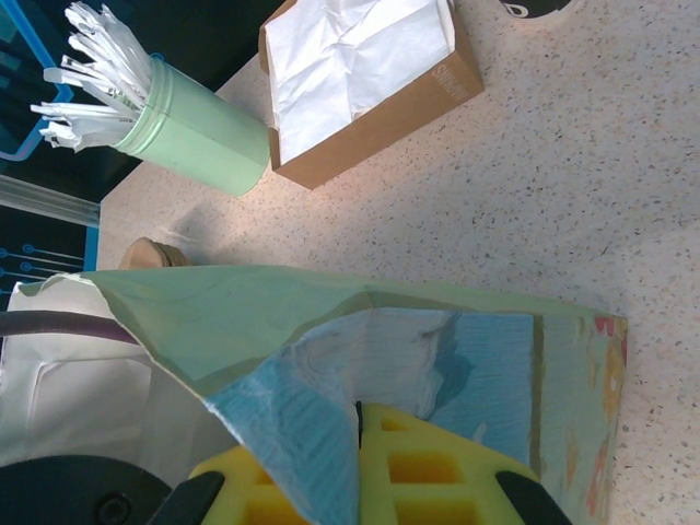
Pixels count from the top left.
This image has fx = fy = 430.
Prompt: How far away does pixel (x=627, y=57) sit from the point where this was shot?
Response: approximately 29.9 cm

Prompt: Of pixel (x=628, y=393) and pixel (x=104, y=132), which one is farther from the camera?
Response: pixel (x=104, y=132)

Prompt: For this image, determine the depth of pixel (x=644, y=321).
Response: approximately 26.1 cm

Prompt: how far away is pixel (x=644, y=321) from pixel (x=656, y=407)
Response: approximately 5.1 cm

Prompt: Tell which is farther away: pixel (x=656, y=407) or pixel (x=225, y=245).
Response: pixel (x=225, y=245)

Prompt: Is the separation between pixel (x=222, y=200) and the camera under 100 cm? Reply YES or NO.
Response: YES

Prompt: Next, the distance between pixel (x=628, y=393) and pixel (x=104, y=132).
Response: approximately 49.2 cm

